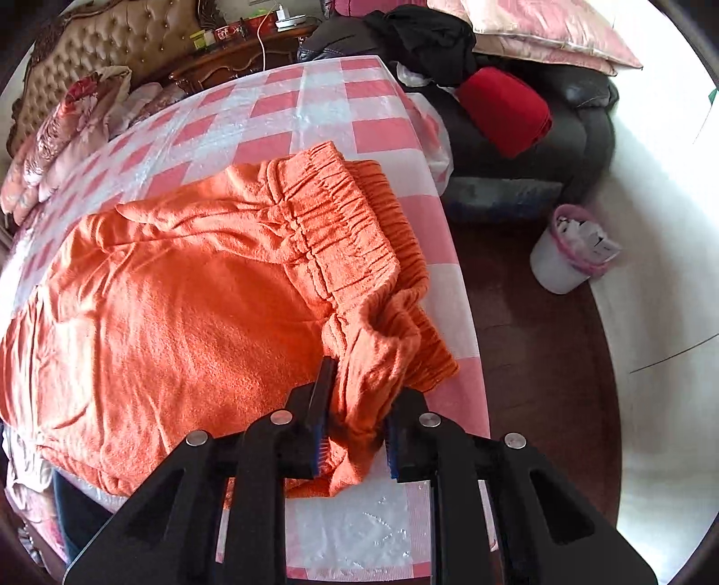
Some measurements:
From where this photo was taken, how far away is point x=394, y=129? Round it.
8in.
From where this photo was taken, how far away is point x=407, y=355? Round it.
4in.
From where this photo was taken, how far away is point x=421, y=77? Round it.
18in.
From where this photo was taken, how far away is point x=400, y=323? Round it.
4in.
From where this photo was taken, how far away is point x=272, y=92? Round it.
11in.
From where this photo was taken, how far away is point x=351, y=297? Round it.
5in.
